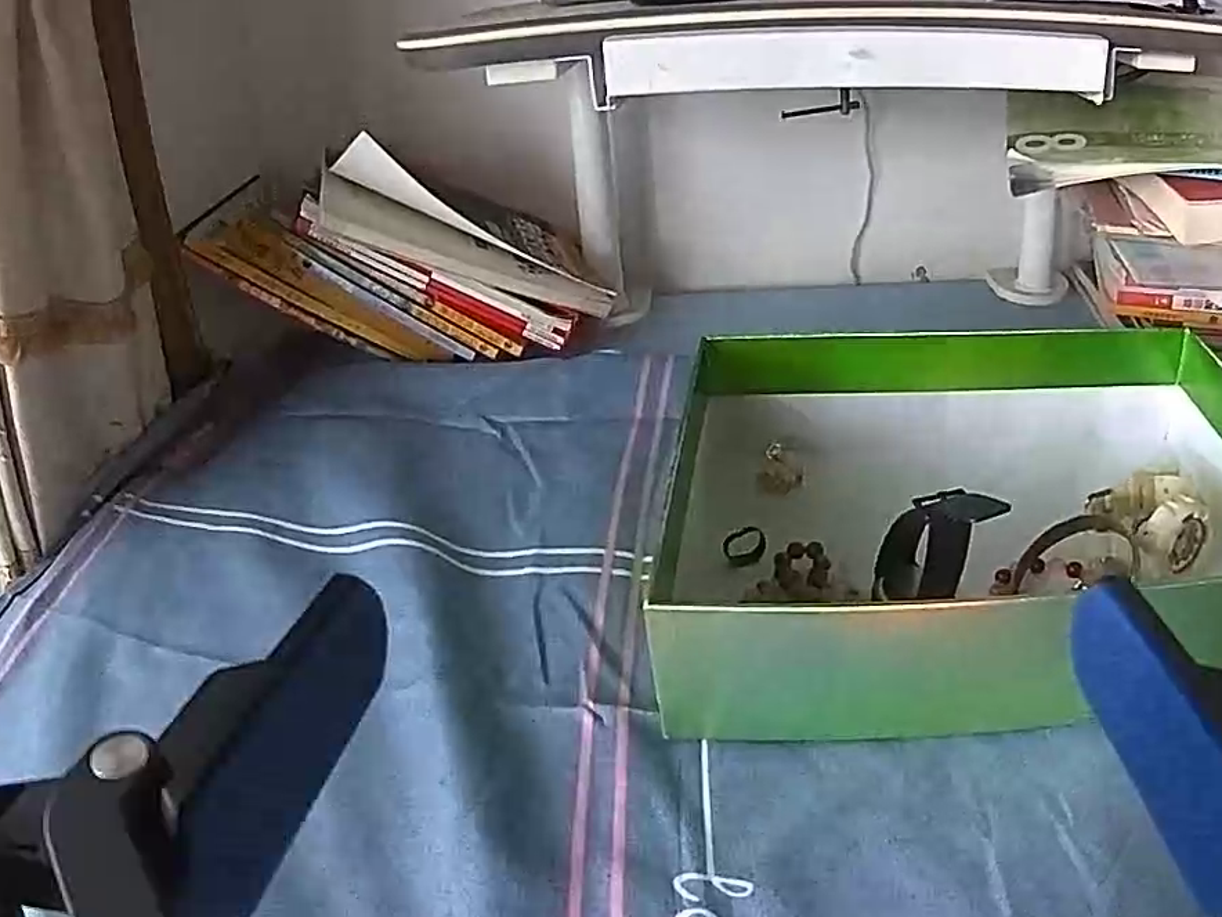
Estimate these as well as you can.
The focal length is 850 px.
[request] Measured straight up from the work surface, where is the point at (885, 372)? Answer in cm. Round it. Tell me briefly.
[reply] It's 5 centimeters up.
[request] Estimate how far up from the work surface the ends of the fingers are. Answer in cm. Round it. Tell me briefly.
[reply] I'd estimate 18 centimeters.
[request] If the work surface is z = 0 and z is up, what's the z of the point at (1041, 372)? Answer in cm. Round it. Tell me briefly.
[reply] It's 5 centimeters up.
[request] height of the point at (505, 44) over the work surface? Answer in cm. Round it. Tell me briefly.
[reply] It's 23 centimeters up.
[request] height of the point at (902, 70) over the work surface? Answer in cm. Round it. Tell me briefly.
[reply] Its height is 21 centimeters.
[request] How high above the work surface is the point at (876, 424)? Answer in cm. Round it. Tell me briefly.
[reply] Its height is 2 centimeters.
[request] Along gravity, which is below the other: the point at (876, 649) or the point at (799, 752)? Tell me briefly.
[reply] The point at (799, 752) is lower.
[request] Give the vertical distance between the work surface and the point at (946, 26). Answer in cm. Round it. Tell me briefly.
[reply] Its height is 23 centimeters.
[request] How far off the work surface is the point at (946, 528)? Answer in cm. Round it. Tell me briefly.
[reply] Its height is 6 centimeters.
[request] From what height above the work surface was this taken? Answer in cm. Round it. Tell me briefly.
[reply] It's 27 centimeters up.
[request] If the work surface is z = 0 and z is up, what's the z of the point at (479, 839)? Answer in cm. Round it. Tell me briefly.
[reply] Its height is 0 centimeters.
